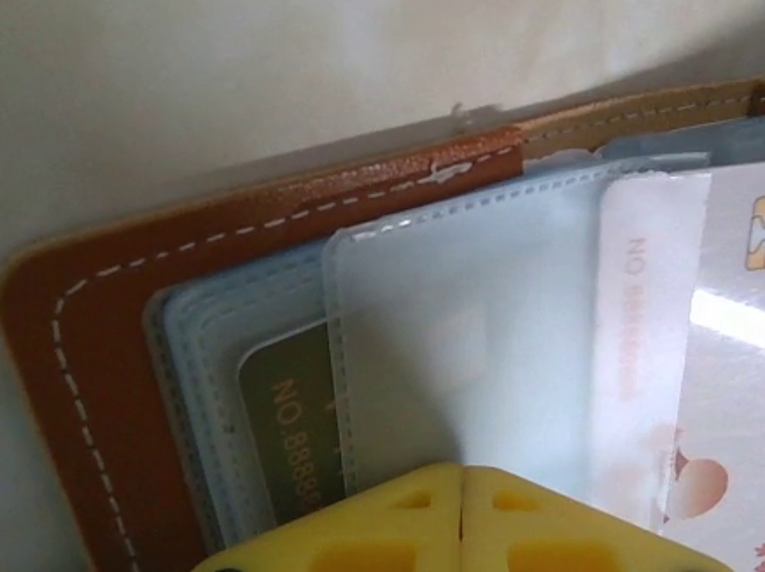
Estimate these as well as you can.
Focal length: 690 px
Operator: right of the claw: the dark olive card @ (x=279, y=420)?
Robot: No.
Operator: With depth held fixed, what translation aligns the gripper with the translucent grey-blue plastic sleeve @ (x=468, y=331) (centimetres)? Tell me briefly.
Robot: Shift it 0.1 cm right and 2.6 cm up.
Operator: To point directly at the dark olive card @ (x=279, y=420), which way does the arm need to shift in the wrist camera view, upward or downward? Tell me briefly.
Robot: Shift up, then it points at the dark olive card @ (x=279, y=420).
